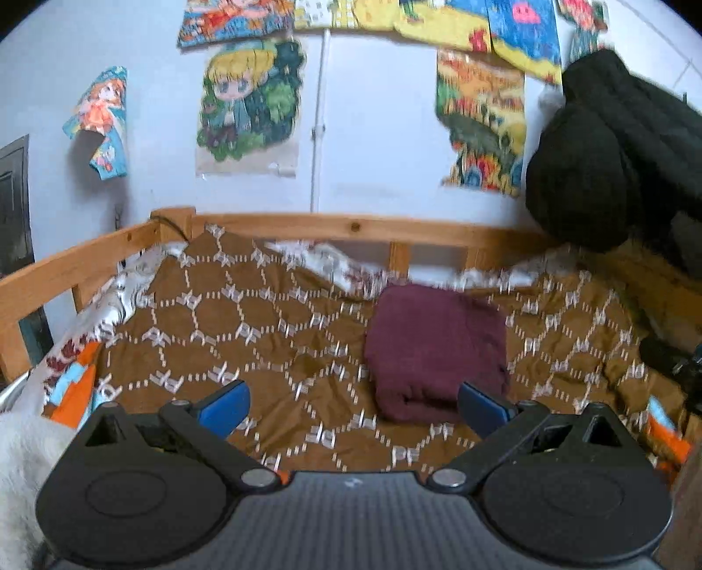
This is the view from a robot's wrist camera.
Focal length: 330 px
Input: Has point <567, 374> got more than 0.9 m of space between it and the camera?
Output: no
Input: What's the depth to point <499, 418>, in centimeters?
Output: It's about 9.8 cm away.
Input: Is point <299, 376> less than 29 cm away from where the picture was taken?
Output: no
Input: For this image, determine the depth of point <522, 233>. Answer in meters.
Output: Somewhere near 0.747 m.
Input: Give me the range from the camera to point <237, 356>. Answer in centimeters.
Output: Close to 41.1 cm.
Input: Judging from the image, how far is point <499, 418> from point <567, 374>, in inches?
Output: It's about 18.5 in.
